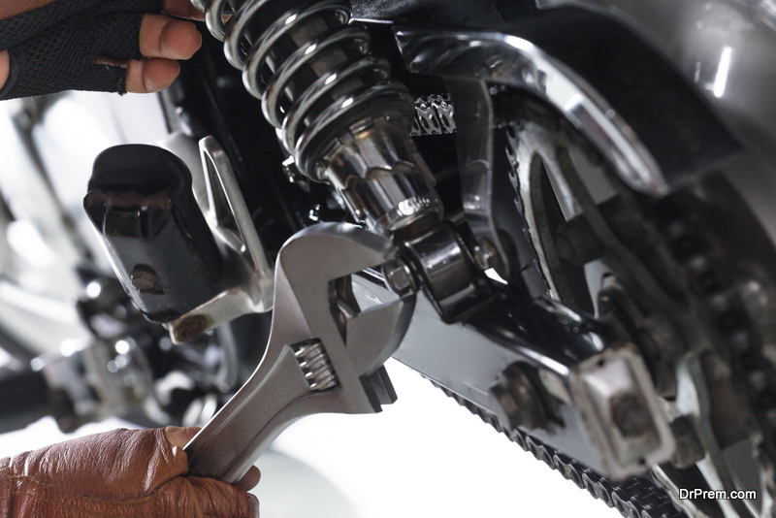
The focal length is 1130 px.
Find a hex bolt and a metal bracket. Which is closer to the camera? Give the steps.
Hex bolt: pixel (519, 400), depth ≈ 44.8 cm
Metal bracket: pixel (237, 248), depth ≈ 63.0 cm
Comparison: 44.8 < 63.0
Closer: hex bolt
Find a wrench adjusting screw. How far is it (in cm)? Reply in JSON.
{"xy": [315, 365], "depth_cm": 51.4}
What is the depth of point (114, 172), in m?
0.598
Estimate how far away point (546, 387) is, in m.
0.442
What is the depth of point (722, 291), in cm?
43.0
